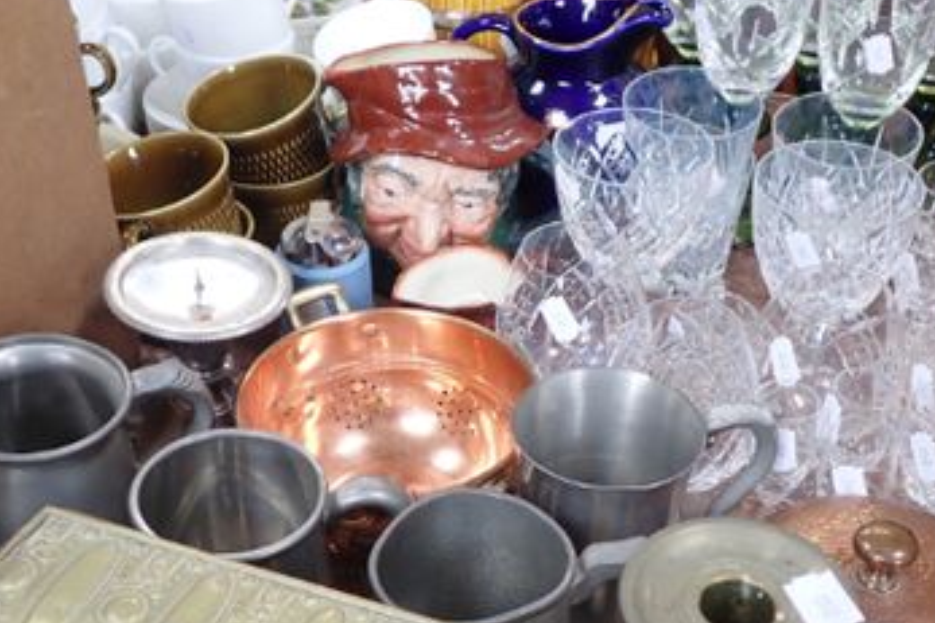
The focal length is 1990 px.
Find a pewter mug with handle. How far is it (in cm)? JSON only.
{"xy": [621, 476], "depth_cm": 93.6}
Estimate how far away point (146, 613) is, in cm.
76.2
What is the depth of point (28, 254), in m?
0.96
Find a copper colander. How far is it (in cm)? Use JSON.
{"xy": [392, 397], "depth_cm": 101.7}
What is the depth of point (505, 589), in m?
0.86
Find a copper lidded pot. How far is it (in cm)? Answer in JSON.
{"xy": [920, 613], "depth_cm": 84.6}
